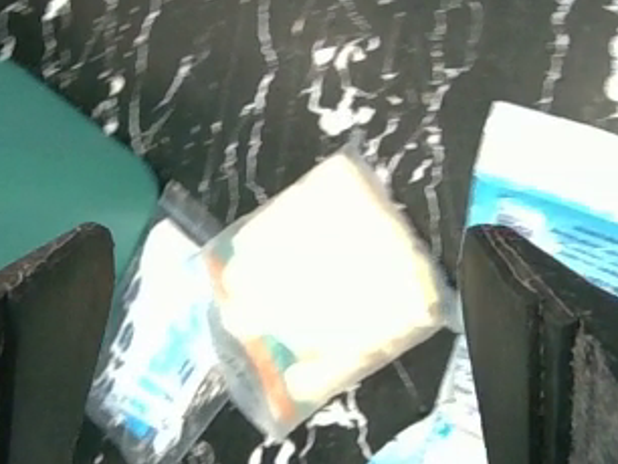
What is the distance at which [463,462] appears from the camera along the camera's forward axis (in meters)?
0.297

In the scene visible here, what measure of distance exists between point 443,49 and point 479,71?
0.061 ft

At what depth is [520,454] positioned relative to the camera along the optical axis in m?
0.109

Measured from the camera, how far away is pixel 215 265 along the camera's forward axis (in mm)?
360

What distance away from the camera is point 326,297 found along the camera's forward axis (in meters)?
0.327

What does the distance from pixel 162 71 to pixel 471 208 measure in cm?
17.7

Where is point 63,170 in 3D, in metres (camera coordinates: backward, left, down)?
(-0.360, 0.111, -0.028)

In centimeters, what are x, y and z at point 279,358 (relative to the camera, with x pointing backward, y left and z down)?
(-34.1, 1.2, 5.2)

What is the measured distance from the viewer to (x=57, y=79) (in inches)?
17.07

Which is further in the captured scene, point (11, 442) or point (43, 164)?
point (43, 164)

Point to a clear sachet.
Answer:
(312, 297)

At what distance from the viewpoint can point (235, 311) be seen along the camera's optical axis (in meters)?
0.353

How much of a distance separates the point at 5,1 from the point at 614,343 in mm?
447

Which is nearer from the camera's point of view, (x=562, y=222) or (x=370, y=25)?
(x=562, y=222)

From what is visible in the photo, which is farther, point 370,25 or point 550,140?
point 370,25

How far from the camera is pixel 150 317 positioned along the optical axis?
0.388 meters

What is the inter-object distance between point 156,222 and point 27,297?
295mm

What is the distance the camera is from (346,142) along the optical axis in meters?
0.343
